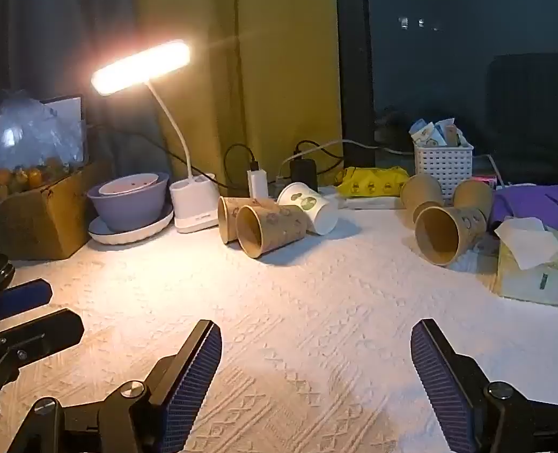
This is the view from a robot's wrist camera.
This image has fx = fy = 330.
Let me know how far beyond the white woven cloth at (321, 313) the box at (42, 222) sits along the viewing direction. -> In this image, the box at (42, 222) is behind the white woven cloth at (321, 313) by roughly 147 mm.
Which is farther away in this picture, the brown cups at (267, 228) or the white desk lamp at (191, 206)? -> Of the two, the brown cups at (267, 228) and the white desk lamp at (191, 206), the farther is the white desk lamp.
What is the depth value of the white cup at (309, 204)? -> The depth of the white cup at (309, 204) is 498 mm.
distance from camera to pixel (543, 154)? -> Looking through the camera, pixel (543, 154) is about 713 mm away.
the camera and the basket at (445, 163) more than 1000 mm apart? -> No.
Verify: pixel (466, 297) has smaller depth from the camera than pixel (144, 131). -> Yes.
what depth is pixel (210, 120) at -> Relative to the camera, pixel (210, 120) sits at a depth of 575 mm.
